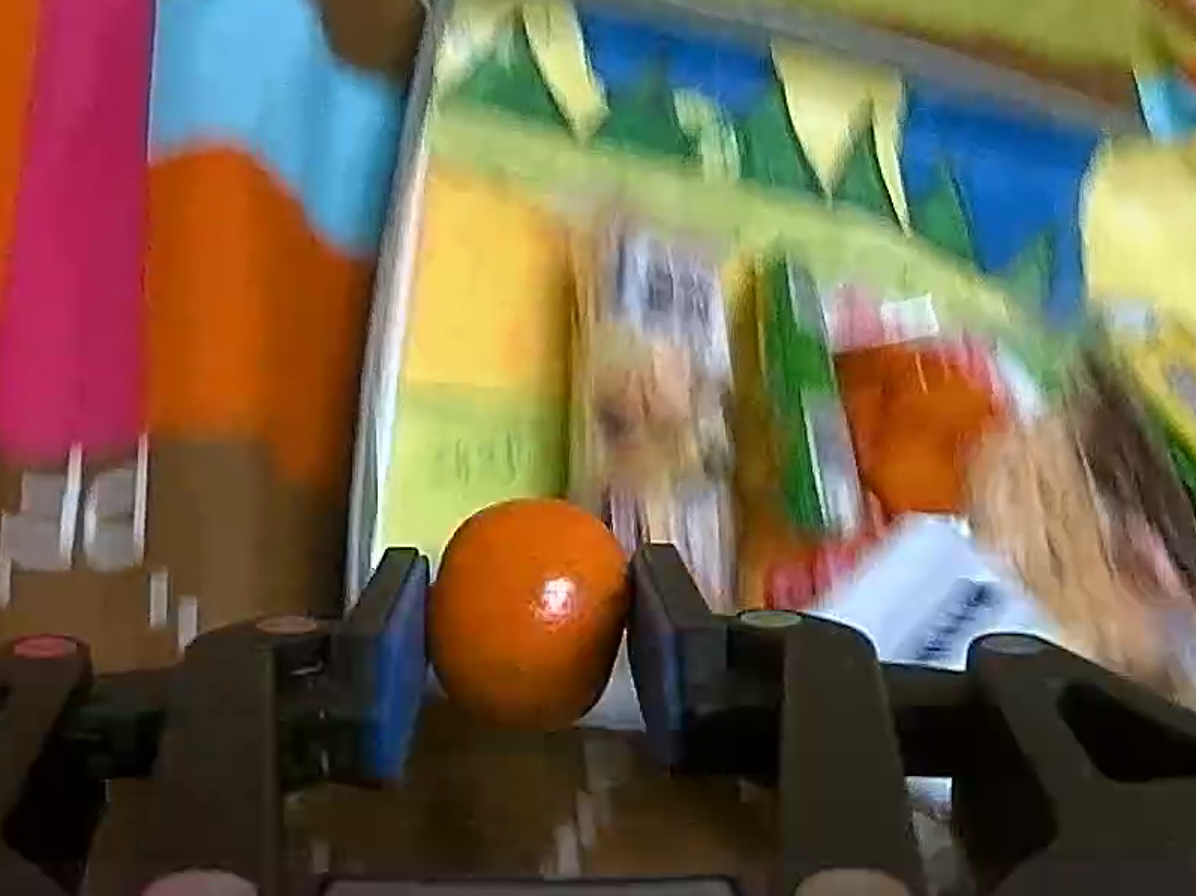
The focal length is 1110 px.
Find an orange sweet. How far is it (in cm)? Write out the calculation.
Pixel: (532, 576)
Edge pixels: (506, 726), (546, 500)
Apparent size = sqrt((546 - 506)**2 + (726 - 500)**2) = 230 px
Real size ~ 3.0 cm
Depth = focal length * real size / apparent size = 1110 * 3.0 / 230 = 14.5 cm
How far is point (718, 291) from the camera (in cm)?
28.3
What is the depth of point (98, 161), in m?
0.266
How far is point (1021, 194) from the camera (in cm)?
40.4
